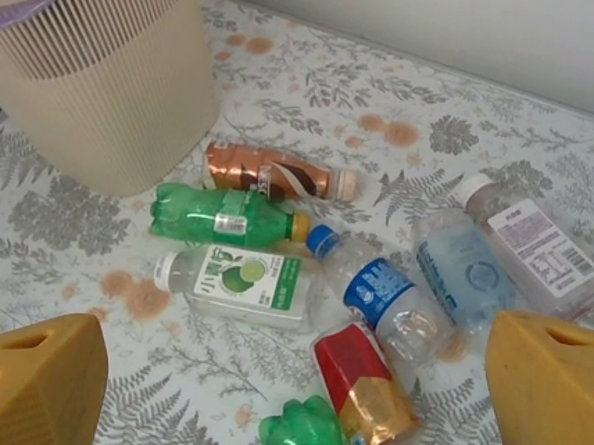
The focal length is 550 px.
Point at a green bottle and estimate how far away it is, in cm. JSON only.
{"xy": [194, 215], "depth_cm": 54.2}
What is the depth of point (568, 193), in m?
0.580
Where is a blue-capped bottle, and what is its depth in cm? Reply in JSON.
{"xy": [404, 316], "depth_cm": 45.9}
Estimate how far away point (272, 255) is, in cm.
52.1
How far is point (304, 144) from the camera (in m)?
0.664
